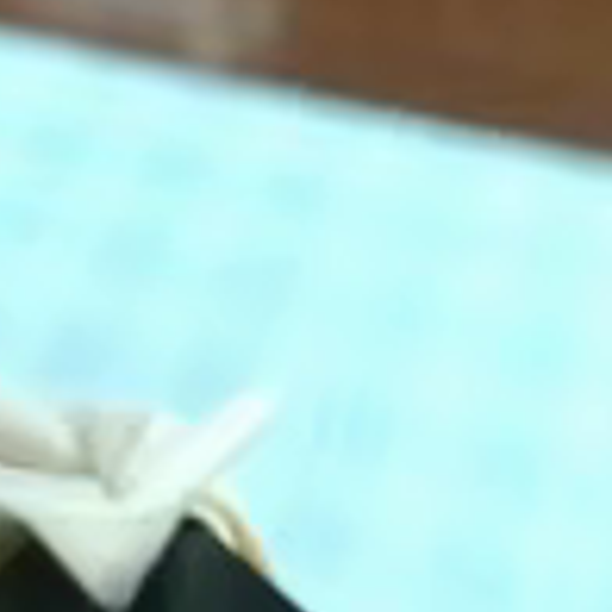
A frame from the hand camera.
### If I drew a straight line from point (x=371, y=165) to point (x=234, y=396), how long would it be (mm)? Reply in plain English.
The estimated distance from point (x=234, y=396) to point (x=371, y=165) is 184 millimeters.

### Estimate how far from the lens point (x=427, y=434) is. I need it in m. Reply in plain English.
The distance from the camera to point (x=427, y=434) is 0.758 meters.

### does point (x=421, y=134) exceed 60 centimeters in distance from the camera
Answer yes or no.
Yes.

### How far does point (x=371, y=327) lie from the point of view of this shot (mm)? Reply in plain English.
Point (x=371, y=327) appears at a camera distance of 797 millimeters.

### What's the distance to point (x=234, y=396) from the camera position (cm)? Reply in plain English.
Point (x=234, y=396) is at a depth of 76.6 centimeters.

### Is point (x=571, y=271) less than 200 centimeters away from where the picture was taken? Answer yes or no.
Yes.

